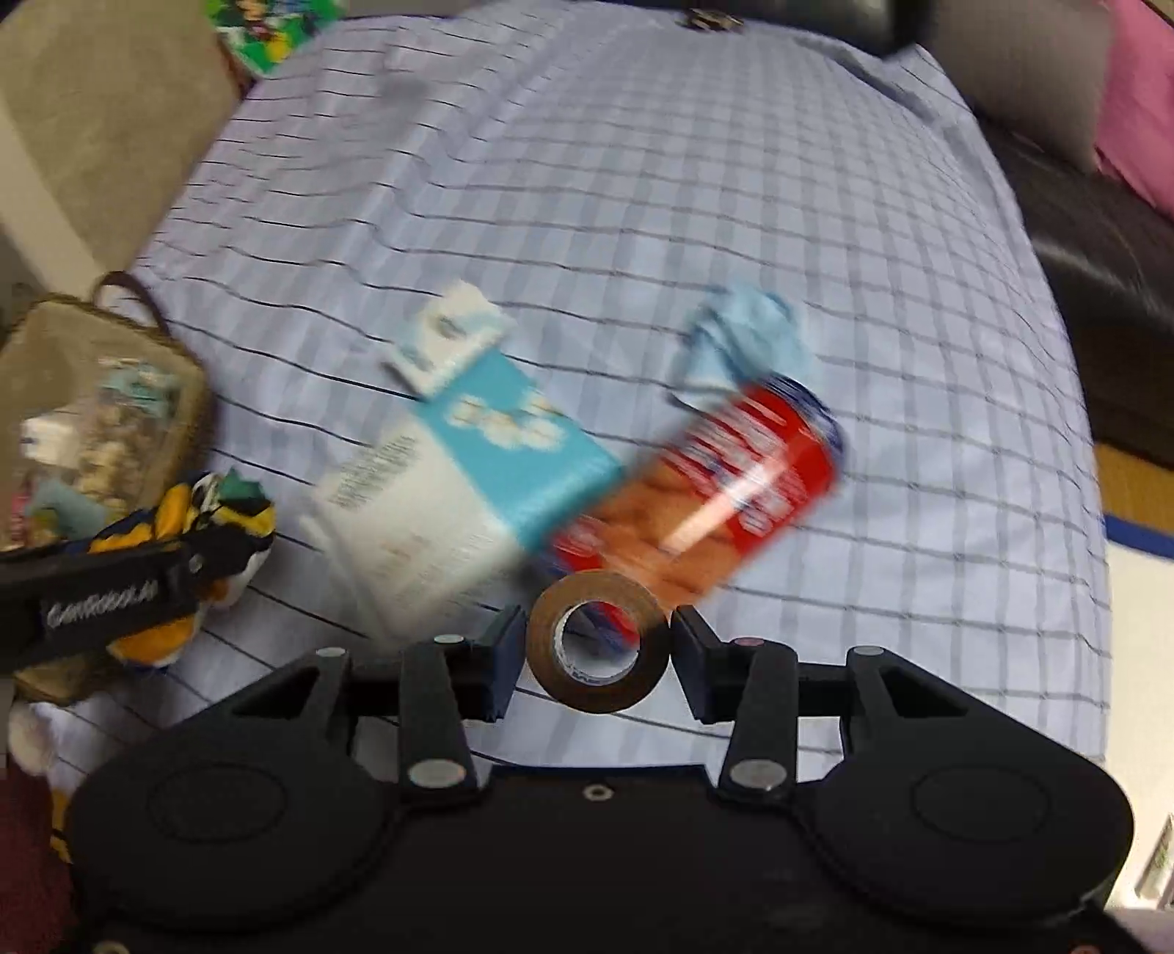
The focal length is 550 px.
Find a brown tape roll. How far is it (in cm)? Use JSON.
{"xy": [588, 693], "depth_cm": 14.1}
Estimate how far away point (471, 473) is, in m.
0.270
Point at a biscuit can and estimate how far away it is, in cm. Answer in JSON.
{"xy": [752, 465], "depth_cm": 24.1}
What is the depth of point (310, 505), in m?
0.277
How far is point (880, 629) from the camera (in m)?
0.265
